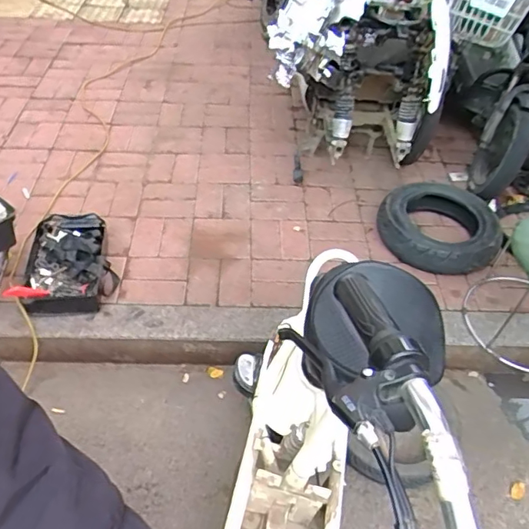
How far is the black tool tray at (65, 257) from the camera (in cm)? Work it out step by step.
Edge pixels: (71, 215), (71, 314)
True span ≈ 29.6 cm
Span in pixels = 314 − 215 = 99 px
Focal length ≈ 520 px
Distance = focal length × true span ÷ span in pixels = 520 × 29.6 ÷ 99 = 155.5 cm
